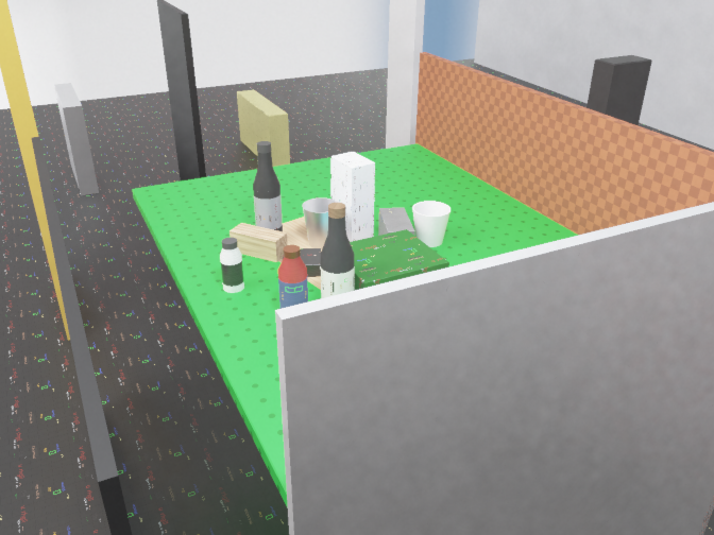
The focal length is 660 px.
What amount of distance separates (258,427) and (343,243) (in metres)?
0.344

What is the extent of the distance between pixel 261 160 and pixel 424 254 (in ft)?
1.362

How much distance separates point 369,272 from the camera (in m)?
1.209

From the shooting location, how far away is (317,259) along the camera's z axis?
4.540 ft

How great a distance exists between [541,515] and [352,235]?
70.3cm

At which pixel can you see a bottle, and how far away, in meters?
[337,255], 1.145 meters

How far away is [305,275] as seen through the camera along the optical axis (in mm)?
1199

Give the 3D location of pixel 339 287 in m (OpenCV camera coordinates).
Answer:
(-0.031, 0.035, 1.171)

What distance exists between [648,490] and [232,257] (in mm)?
892

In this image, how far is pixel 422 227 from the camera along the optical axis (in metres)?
1.476

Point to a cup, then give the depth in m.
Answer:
(317, 220), 1.442 m

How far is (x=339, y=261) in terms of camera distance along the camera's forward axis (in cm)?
114.7

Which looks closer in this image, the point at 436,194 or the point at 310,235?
the point at 310,235

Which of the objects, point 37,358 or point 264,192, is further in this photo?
point 37,358

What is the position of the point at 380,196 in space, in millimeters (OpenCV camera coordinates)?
(63, -186, 1752)

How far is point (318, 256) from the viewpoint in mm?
1396

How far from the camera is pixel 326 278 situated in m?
1.170

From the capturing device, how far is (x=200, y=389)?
2.160m

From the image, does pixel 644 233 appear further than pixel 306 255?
No
